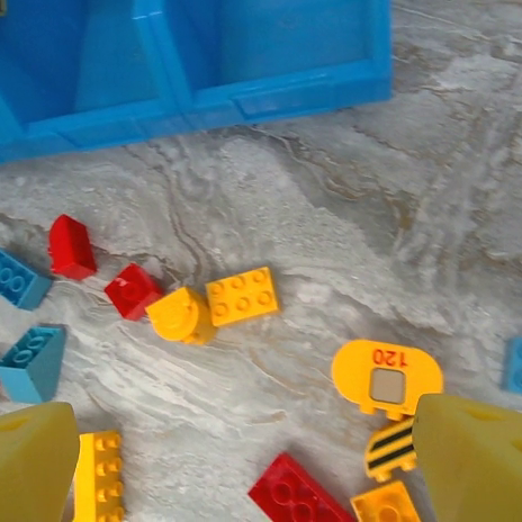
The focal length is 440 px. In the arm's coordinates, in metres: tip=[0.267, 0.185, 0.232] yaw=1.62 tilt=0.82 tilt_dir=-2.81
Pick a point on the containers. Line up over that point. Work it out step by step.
Containers: at (284, 92)
Spot straight below the gripper: (340, 410)
Offset right in the picture ≈ -0.016 m
Offset up in the picture ≈ 0.213 m
Picture right, in the arm's axes = (cos(yaw), sin(yaw)) = (cos(1.62), sin(1.62)) = (-0.049, 0.999)
Picture up, in the arm's axes = (-sin(yaw), cos(yaw)) = (-0.999, -0.049)
Move = offset right × picture right + offset up × picture up = -0.016 × (-0.049, 0.999) + 0.213 × (-0.999, -0.049) = (-0.212, -0.026) m
New position = tip + move = (0.267, 0.185) + (-0.212, -0.026) = (0.055, 0.159) m
Length of the move = √((-0.212)² + (-0.026)²) = 0.214 m
Lined up before moving (within 0.02 m)? 0.214 ≥ 0.02, so no
